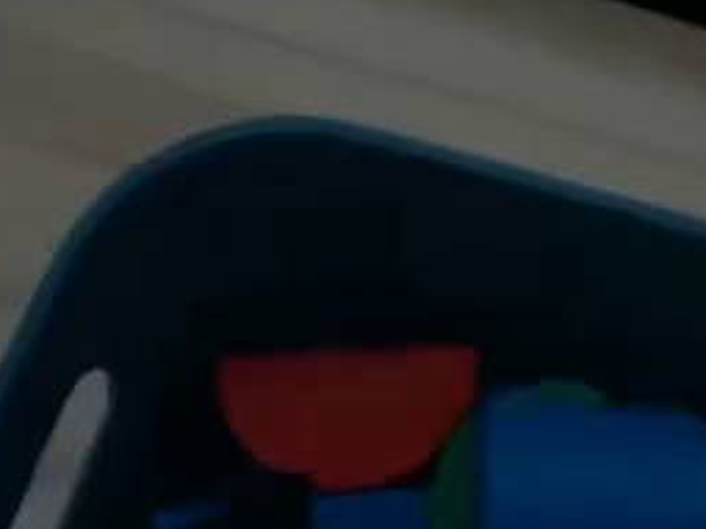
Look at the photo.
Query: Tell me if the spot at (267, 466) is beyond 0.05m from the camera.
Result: Yep
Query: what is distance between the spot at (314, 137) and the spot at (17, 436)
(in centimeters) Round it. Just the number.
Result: 5
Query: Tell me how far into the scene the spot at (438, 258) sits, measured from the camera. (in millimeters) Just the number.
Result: 128
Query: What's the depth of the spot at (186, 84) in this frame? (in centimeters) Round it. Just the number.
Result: 19
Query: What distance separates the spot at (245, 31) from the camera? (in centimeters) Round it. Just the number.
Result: 19
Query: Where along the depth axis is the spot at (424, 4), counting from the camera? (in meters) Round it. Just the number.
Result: 0.19
